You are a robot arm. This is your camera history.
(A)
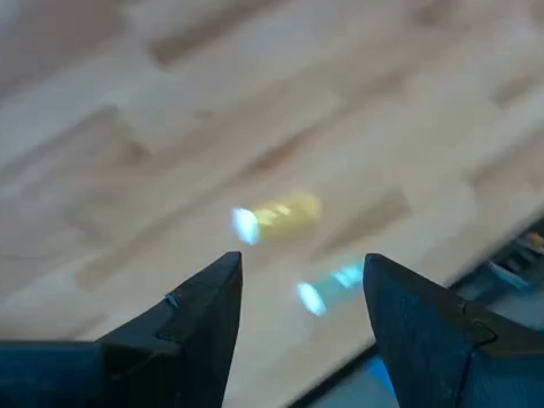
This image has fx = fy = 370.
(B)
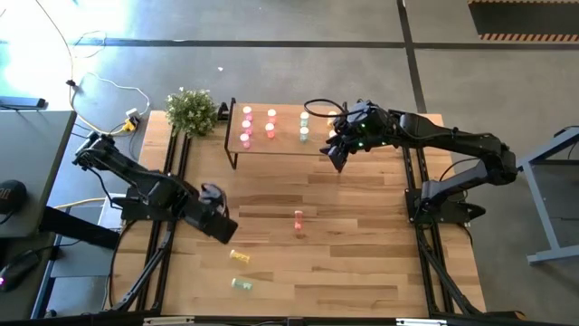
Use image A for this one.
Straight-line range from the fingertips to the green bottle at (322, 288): 24.7 cm.
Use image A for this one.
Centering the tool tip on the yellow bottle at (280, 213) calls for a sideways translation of 0.8 cm left.
